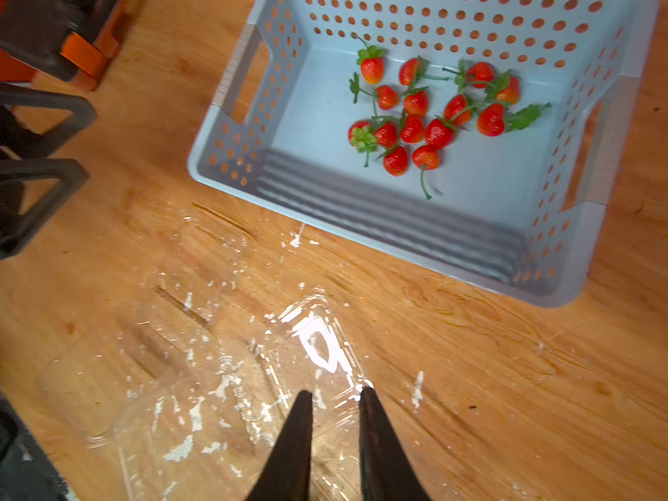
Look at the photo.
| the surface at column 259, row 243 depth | 31.0 centimetres. |
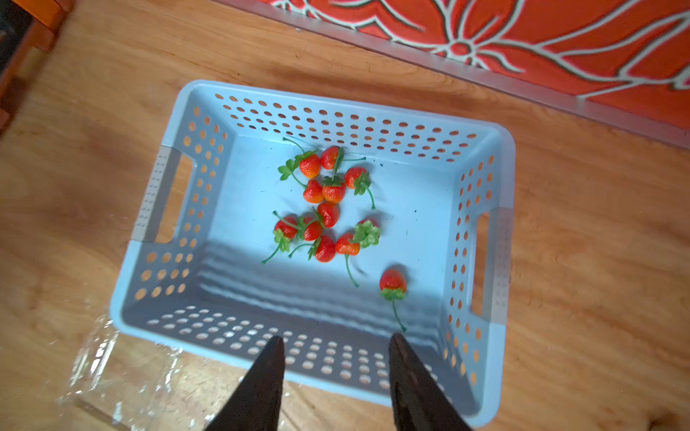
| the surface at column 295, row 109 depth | 23.5 centimetres. |
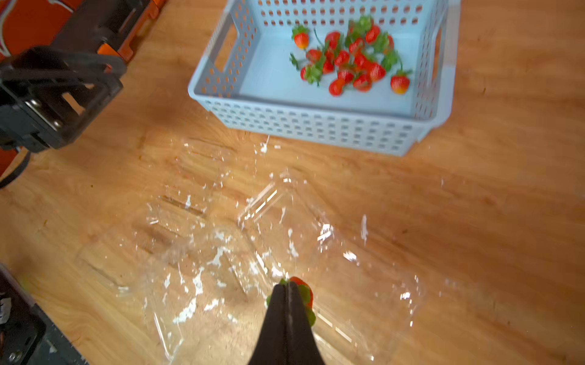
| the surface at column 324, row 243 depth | 25.1 centimetres. |
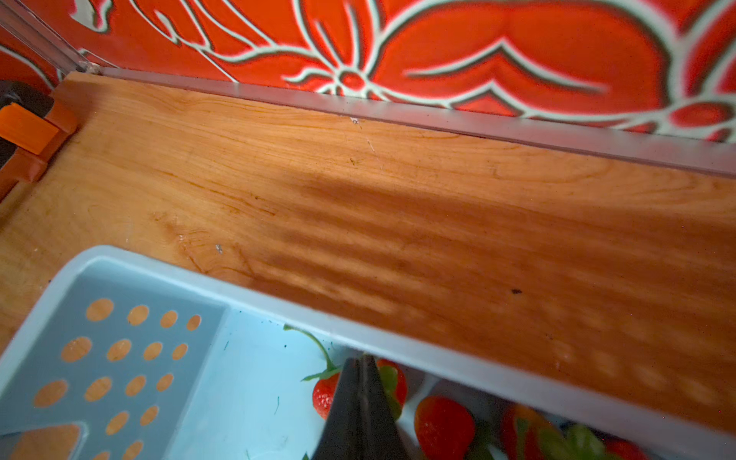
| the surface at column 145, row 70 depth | 36.2 centimetres. |
